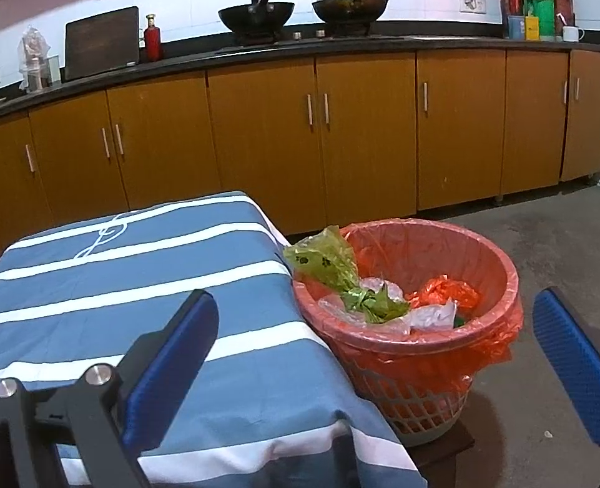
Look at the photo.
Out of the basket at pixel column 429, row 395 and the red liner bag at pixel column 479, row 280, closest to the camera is the basket.
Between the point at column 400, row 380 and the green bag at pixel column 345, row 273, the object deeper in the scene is the green bag at pixel column 345, row 273.
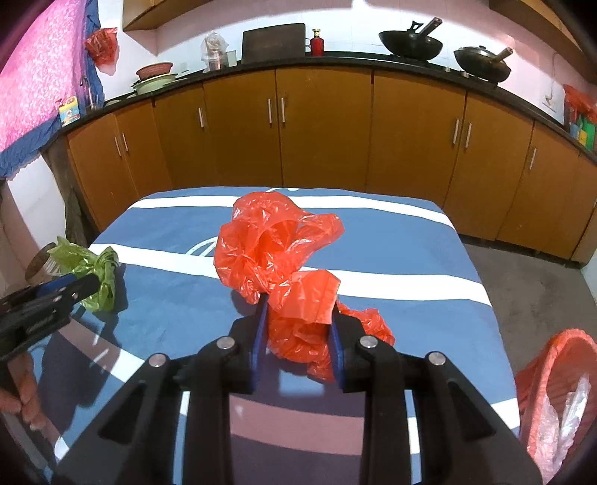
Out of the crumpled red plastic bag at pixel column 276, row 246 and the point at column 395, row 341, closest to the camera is the crumpled red plastic bag at pixel column 276, row 246.
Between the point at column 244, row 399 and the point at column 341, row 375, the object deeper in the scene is the point at column 244, row 399.
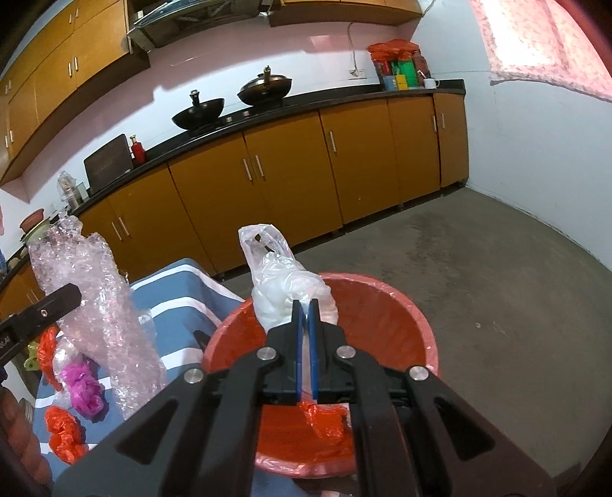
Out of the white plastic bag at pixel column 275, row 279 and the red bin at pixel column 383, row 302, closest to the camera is the white plastic bag.
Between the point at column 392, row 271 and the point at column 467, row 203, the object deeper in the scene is the point at column 467, row 203.
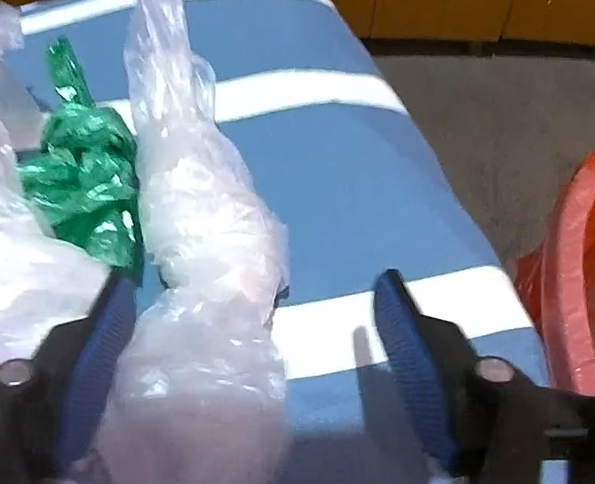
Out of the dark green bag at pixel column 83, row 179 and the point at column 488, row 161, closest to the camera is the dark green bag at pixel column 83, row 179.
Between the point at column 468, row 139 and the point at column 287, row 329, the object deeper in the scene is the point at column 468, row 139.
